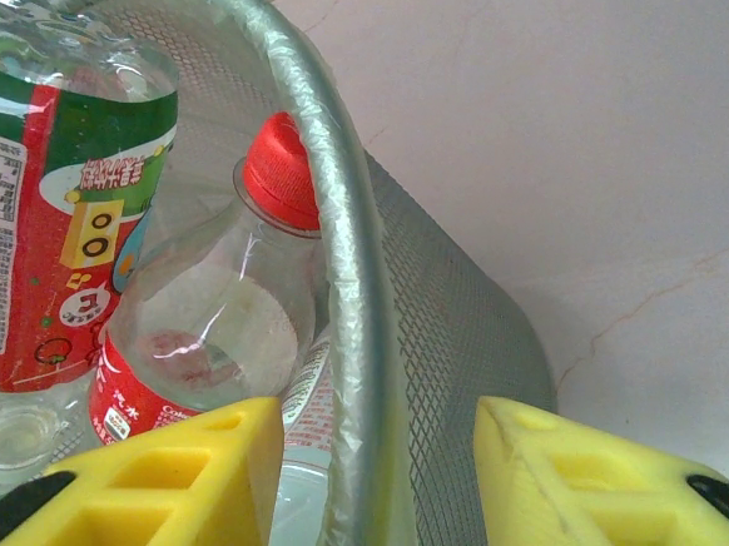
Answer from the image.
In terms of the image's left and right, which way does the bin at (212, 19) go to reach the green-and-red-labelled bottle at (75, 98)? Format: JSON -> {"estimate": "left"}
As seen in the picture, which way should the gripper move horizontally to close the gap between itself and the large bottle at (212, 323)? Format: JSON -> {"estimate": "left"}
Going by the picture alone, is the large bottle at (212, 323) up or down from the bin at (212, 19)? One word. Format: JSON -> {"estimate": "down"}
